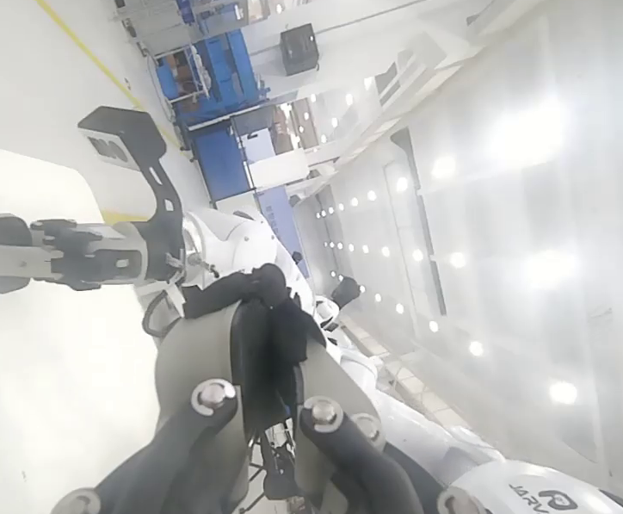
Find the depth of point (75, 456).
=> 44.6 centimetres.
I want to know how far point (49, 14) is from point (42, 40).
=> 38.0 centimetres.
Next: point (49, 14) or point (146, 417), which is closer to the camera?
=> Point (146, 417).
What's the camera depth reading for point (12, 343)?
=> 41.9 centimetres.
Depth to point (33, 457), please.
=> 37.8 centimetres.
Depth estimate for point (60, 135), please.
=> 221.9 centimetres.
